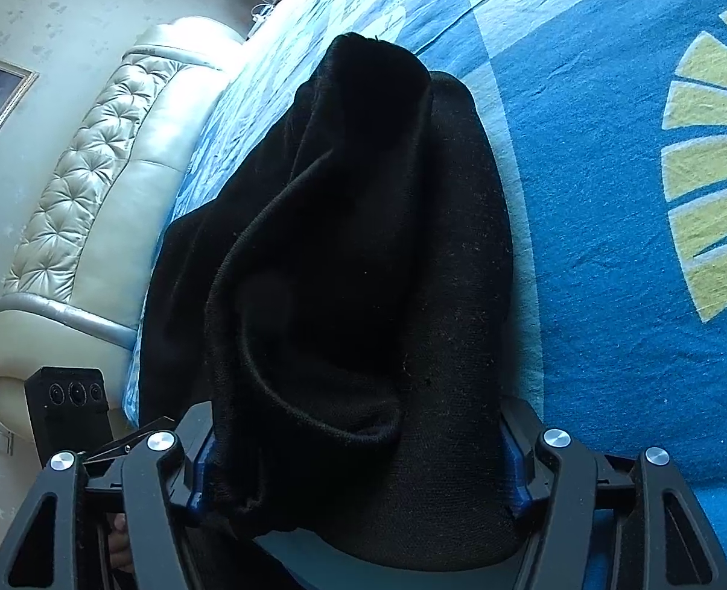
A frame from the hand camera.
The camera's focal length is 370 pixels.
Checking: how far is the spot at pixel x=624, y=158 from my camera right now?
roughly 8.1 centimeters
Do you see a padded cream headboard anywhere?
yes
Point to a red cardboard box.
This photo doesn't show any red cardboard box.
distance from the spot at pixel x=434, y=527 to the bed sheet at x=627, y=171?
roughly 10.6 centimeters
